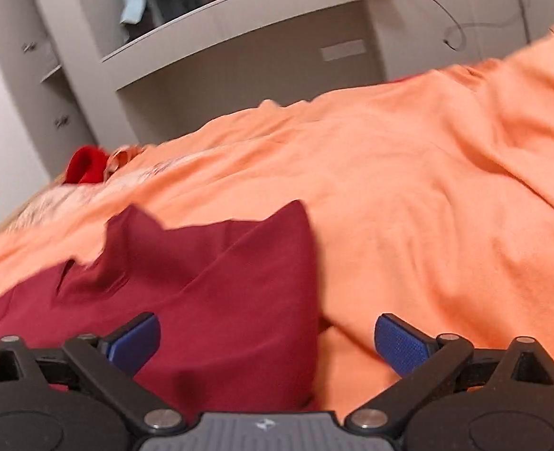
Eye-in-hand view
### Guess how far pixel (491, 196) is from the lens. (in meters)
0.20 m

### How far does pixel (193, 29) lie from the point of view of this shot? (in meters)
1.48 m

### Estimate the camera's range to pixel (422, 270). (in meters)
0.19 m

